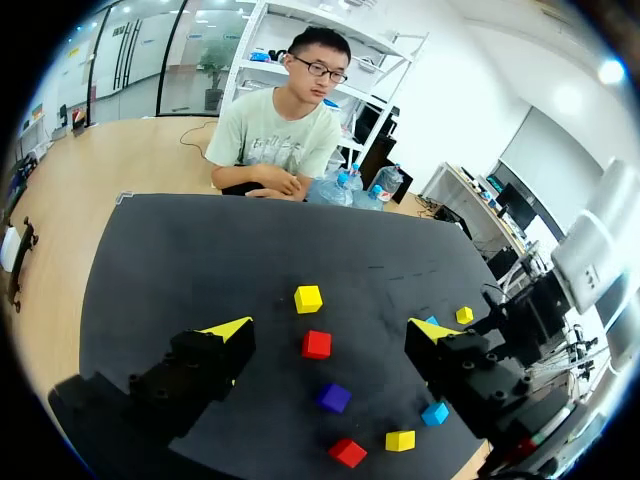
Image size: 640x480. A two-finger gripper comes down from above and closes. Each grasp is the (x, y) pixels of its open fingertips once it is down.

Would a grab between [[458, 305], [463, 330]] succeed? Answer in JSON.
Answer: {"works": true}

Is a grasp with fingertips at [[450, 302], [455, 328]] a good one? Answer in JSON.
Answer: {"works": false, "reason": "misses"}

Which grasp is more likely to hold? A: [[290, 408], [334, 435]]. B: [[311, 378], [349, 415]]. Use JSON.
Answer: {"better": "B", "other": "misses"}

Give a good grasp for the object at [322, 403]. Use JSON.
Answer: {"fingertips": [[311, 387], [345, 408]]}

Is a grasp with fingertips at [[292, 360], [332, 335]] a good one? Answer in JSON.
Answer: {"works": true}

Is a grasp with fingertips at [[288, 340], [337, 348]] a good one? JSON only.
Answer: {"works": true}

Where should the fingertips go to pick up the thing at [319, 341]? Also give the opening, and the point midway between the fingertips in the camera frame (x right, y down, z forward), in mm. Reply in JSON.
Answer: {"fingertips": [[294, 344], [331, 350]], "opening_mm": 53, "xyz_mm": [-22, 139, 260]}

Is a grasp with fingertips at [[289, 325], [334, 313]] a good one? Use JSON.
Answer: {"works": false, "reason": "slips"}

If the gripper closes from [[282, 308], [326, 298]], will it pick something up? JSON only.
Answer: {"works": true}

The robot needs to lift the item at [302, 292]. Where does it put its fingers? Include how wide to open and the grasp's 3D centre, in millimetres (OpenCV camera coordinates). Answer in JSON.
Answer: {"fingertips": [[301, 282], [308, 324]], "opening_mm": 70, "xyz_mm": [-36, 86, 302]}

